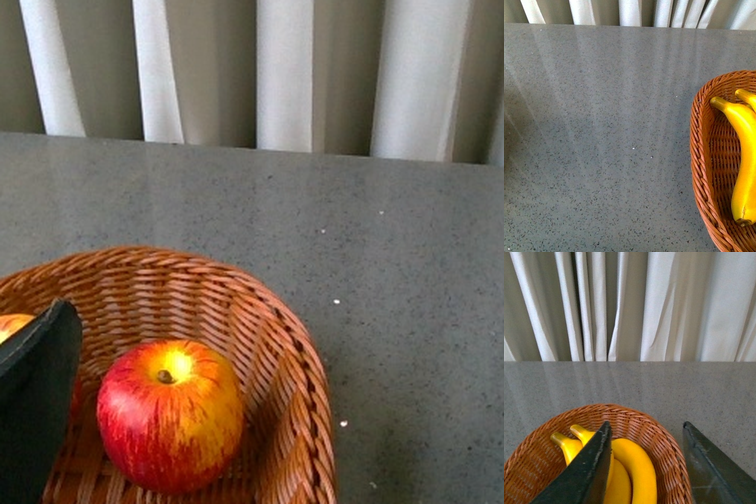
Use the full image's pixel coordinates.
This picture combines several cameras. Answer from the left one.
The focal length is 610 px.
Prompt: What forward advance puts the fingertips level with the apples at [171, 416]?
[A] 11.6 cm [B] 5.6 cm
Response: [A] 11.6 cm

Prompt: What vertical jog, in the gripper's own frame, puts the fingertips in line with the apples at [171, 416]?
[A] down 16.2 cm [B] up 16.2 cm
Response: [A] down 16.2 cm

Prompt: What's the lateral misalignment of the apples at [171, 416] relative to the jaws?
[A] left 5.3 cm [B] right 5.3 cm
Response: [A] left 5.3 cm

